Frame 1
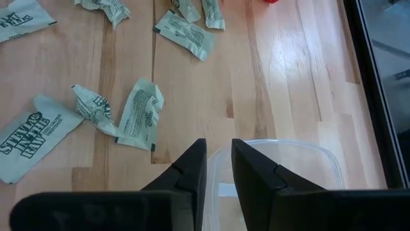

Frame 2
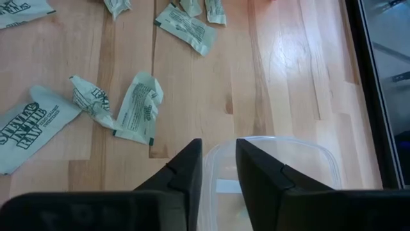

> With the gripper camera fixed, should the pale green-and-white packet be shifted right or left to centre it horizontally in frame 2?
right
